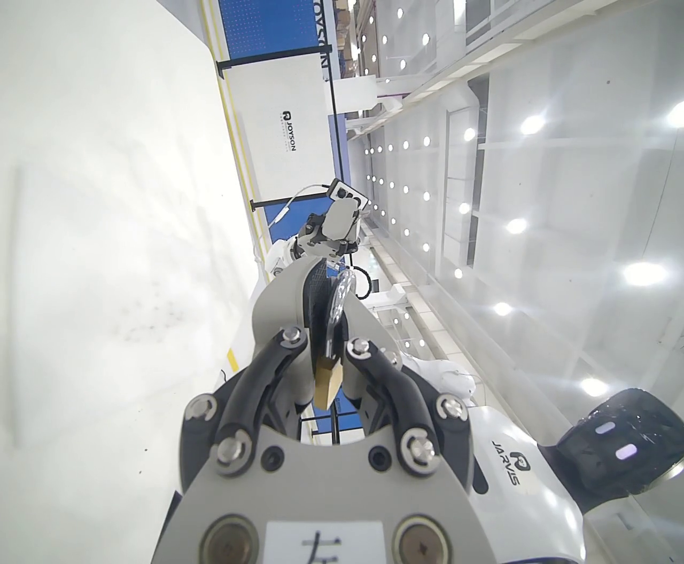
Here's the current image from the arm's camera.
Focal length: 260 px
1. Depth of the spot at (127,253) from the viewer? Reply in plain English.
Close to 0.27 meters.
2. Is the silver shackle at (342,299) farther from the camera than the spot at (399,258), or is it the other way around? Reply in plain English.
the spot at (399,258)
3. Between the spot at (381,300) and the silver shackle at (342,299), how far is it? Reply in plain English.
Close to 6.41 meters.
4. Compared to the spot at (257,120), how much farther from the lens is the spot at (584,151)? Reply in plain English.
Something like 0.54 meters.
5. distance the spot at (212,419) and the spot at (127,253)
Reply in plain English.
Best guess: 0.28 meters.
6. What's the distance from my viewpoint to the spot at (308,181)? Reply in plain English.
Roughly 3.00 meters.
